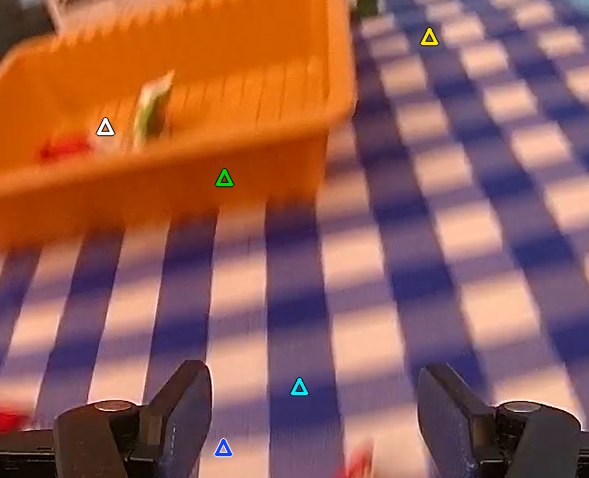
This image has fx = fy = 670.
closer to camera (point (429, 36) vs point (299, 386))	point (299, 386)
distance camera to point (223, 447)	0.25 m
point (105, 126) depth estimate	0.50 m
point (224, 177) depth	0.35 m
